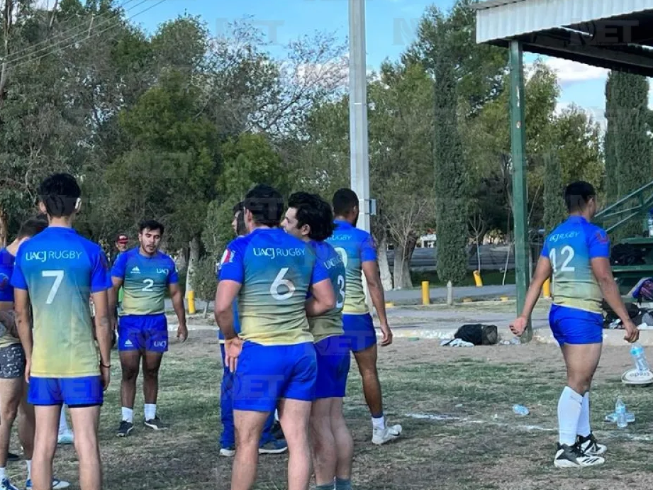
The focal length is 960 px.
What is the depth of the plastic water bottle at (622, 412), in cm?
828.9
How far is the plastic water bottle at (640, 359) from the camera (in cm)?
1018.0
